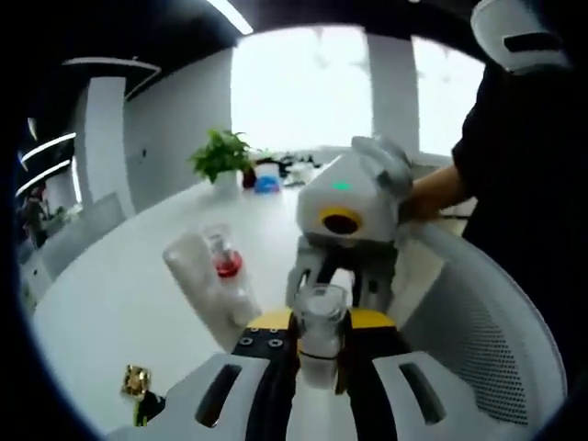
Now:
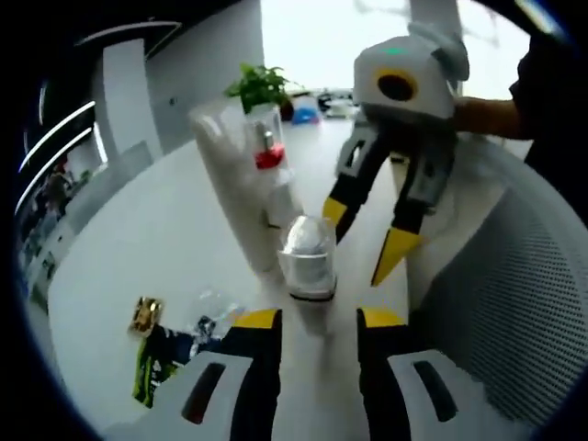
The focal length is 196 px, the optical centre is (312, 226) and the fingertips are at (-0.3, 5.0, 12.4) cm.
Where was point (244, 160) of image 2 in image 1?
[209, 275]
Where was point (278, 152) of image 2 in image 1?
[238, 261]
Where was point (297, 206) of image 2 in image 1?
[256, 307]
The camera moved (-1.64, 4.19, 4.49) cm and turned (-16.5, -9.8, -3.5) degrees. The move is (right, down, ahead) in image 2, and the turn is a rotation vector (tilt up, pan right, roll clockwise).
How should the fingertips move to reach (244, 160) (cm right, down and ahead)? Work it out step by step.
Same point in image 1: (209, 275)
Lens distortion: too large to triangulate
Depth by eye ≈ 13.1 cm
Right of the camera ≈ -5.0 cm
Down from the camera ≈ -4.8 cm
Offset = (right, down, depth) - fingertips = (-5.0, -4.8, 13.1) - (-0.3, 5.0, 12.4) = (-4.7, -9.8, 0.7) cm
Between the fingers? no
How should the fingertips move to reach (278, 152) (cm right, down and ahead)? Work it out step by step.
Same point in image 1: (238, 261)
Lens distortion: too large to triangulate
Depth by eye ≈ 17.0 cm
Right of the camera ≈ -3.2 cm
Down from the camera ≈ -6.9 cm
Offset = (right, down, depth) - fingertips = (-3.2, -6.9, 17.0) - (-0.3, 5.0, 12.4) = (-2.9, -11.9, 4.6) cm
Between the fingers? no
